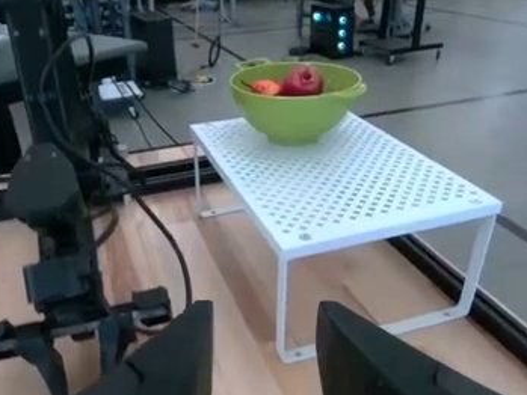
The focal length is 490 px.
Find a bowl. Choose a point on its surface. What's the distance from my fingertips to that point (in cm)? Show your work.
Where the fingertips would meet: pixel (270, 319), depth: about 10.9 cm
Bowl: pixel (295, 119), depth: about 52.9 cm
Ahead = object depth - fingertip depth = 52.9 - 10.9 = 42.0 cm
Right of the fingertips: about 6.8 cm
Down from the fingertips: about -14.4 cm
Distance = sqrt(ahead^2 + right^2 + down^2) = sqrt(42.0^2 + 6.8^2 + (-14.4)^2) = 44.9 cm
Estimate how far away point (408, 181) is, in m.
0.49
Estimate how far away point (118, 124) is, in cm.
337.9
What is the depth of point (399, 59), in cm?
493.0
